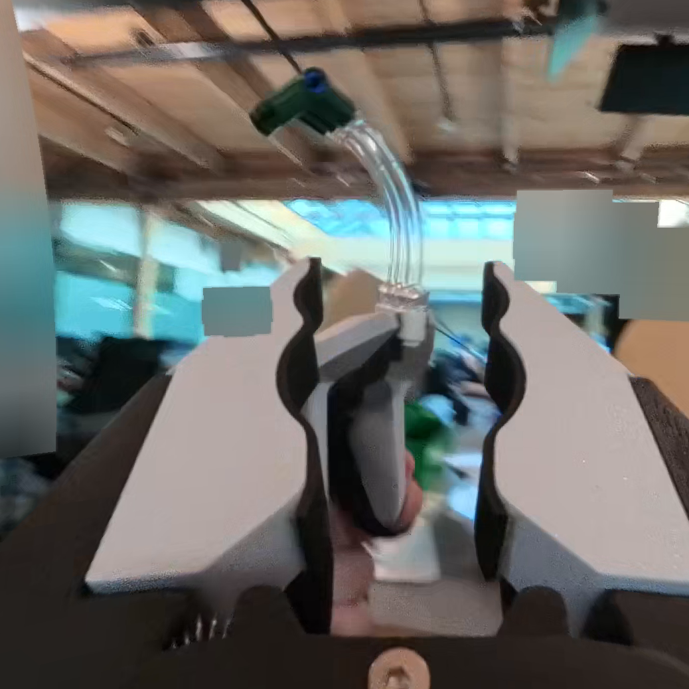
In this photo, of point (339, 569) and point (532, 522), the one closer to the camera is point (532, 522).
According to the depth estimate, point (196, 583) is 3 in from the camera.
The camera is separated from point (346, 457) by 8 in.
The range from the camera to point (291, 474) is 3 in.
